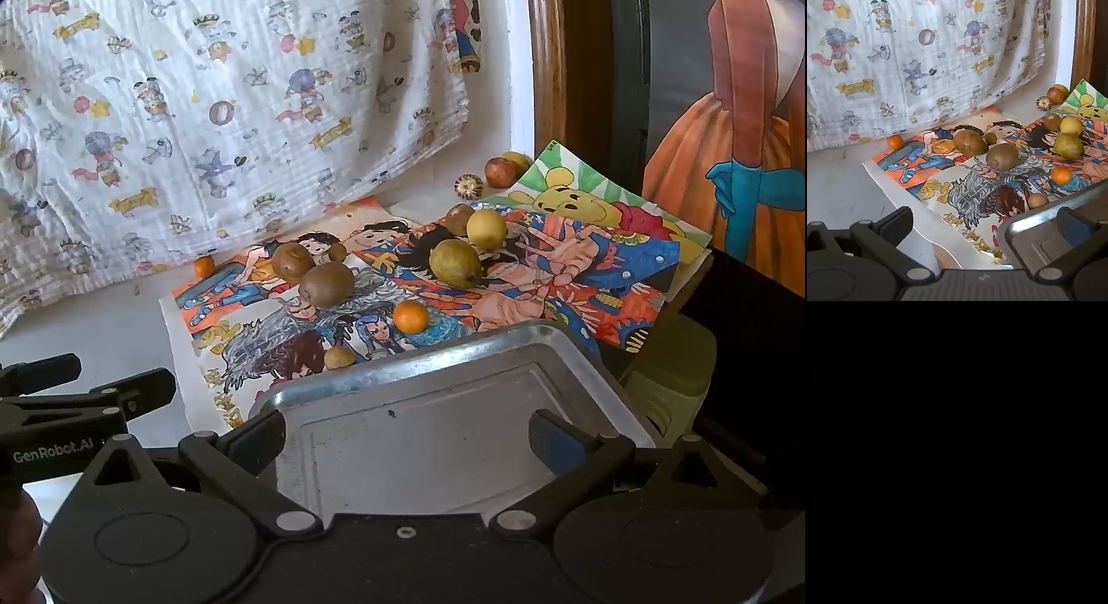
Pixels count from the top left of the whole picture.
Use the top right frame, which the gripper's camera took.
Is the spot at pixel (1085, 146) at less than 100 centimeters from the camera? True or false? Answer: True.
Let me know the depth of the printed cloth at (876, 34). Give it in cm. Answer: 35.6 centimeters or so.
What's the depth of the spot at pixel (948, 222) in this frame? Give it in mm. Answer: About 297 millimeters from the camera.
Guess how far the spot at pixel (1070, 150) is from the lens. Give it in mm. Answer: About 408 millimeters.
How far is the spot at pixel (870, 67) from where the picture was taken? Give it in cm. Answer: I'd say 37.8 centimeters.
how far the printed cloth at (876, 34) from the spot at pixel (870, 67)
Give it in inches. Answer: I'd say 2.5 inches.
